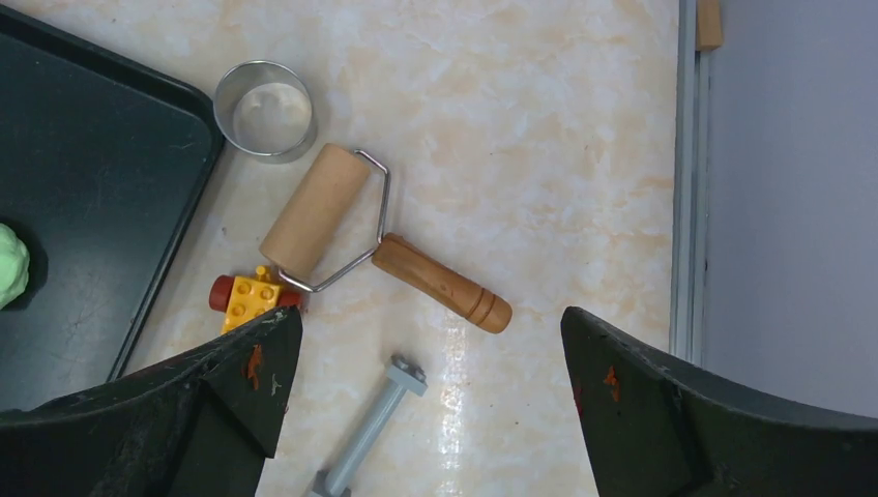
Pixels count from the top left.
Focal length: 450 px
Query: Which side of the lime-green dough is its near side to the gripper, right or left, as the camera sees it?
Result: right
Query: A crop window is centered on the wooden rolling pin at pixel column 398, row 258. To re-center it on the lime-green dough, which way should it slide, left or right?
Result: left
